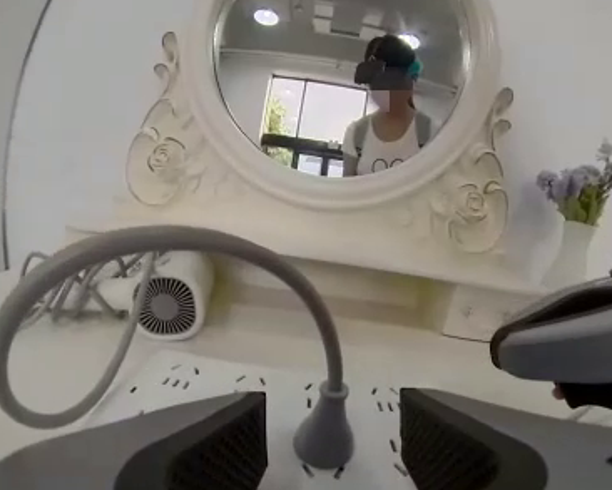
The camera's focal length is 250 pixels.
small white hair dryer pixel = (171, 298)
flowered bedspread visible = N.
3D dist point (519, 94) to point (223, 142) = 21.1 in.
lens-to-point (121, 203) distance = 15.8 in.
